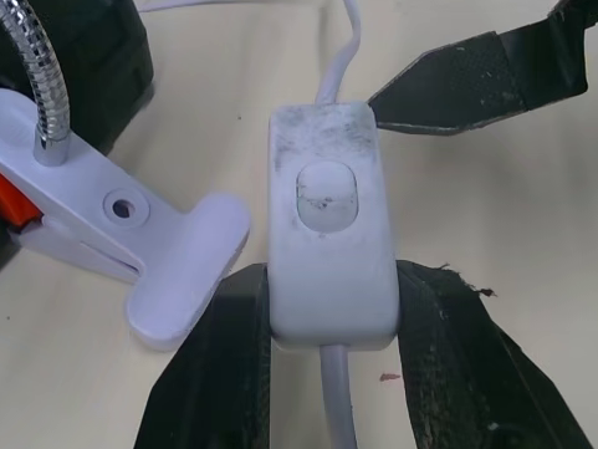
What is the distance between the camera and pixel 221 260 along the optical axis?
19.0 cm

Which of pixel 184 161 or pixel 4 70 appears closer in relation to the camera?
pixel 4 70

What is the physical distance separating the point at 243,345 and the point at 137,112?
0.227m

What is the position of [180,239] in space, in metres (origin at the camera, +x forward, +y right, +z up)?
(0.187, -0.045, -0.006)

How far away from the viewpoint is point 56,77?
0.144 meters

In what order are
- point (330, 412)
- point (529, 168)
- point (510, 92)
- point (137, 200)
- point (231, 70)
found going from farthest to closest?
point (231, 70)
point (529, 168)
point (137, 200)
point (510, 92)
point (330, 412)

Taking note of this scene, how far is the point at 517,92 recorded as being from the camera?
0.505 ft

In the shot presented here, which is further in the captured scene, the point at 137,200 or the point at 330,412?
the point at 137,200

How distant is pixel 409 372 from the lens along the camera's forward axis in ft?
0.288

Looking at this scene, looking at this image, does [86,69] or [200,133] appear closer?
[86,69]

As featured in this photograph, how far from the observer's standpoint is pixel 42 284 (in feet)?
0.656

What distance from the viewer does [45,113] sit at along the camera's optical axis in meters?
0.151

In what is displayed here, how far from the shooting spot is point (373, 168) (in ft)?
0.312

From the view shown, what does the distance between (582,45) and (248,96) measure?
6.64 inches

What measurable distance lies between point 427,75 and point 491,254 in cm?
8.7

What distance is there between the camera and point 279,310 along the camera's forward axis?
8.3cm

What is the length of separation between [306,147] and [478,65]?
0.086 m

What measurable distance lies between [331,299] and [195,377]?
0.027 m

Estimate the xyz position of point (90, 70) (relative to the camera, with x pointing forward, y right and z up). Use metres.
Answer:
(0.217, -0.093, 0.069)

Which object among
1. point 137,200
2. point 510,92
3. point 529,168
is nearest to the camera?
point 510,92

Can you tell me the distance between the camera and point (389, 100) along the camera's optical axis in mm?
152

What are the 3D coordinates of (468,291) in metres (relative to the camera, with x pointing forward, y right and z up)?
(0.077, 0.026, -0.011)

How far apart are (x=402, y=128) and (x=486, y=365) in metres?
0.101
